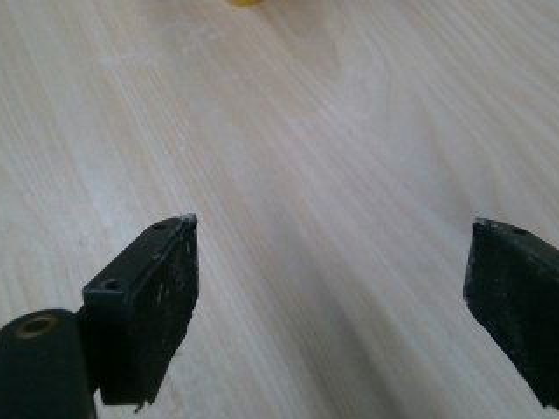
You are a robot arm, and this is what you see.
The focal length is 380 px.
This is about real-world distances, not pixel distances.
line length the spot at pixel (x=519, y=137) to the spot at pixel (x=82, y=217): 19.8 cm
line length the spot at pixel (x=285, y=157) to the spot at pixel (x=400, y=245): 6.3 cm
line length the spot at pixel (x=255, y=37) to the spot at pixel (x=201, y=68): 3.2 cm
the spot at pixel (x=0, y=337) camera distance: 6.1 cm
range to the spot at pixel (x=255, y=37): 19.3 cm
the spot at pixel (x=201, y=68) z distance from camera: 19.0 cm
